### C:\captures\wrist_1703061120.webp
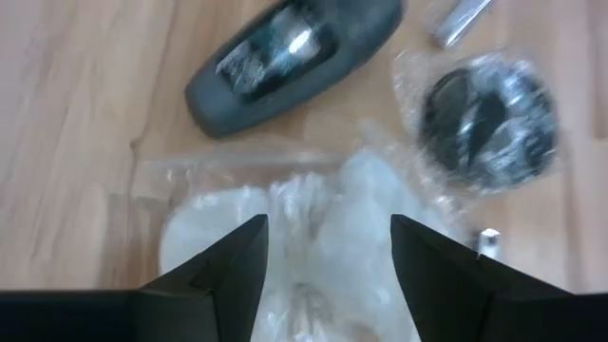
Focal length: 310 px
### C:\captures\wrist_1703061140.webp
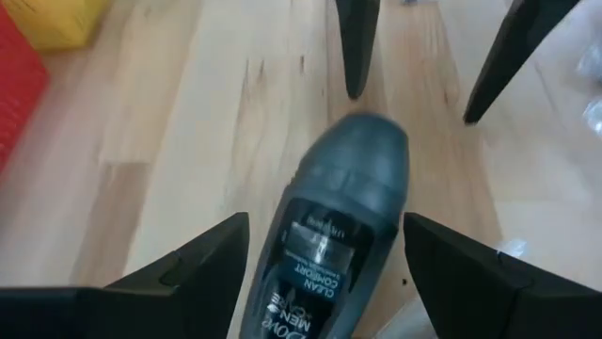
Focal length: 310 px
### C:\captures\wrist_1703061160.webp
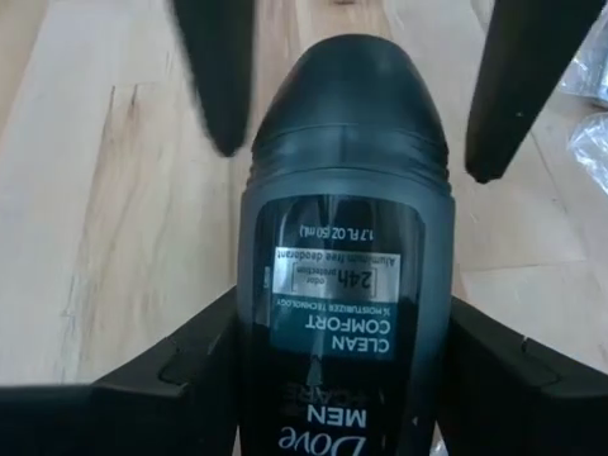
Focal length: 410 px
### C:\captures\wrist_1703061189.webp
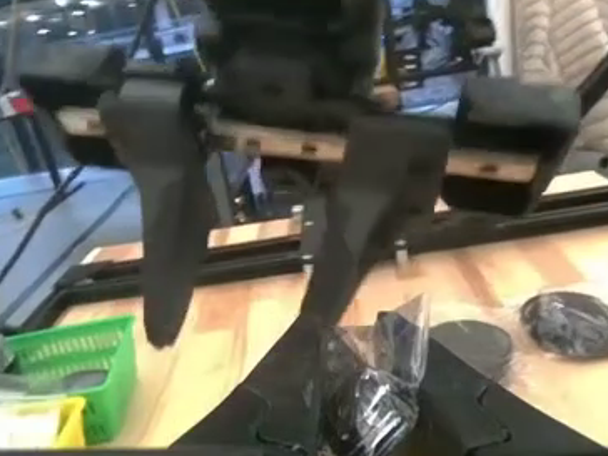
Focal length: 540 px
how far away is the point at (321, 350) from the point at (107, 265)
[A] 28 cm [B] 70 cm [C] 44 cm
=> B
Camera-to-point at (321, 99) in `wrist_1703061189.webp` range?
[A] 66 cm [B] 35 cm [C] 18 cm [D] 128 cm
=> C
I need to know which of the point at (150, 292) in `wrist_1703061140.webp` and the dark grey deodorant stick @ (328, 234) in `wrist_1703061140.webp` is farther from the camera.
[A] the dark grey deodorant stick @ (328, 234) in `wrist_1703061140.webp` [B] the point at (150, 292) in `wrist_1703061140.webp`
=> A
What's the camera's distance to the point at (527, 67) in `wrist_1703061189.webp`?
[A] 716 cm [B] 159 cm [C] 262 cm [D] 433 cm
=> C
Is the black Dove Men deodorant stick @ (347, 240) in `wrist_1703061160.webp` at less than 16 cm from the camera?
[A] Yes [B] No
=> A
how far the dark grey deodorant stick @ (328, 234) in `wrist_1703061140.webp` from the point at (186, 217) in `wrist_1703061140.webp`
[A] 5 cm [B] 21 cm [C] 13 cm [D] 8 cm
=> D
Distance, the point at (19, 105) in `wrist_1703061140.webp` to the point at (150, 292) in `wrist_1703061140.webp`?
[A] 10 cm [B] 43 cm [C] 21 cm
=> C
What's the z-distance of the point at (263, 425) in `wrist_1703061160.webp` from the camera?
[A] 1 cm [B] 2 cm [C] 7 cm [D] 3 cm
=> C
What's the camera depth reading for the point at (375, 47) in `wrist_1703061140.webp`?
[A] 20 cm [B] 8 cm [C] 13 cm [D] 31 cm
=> A
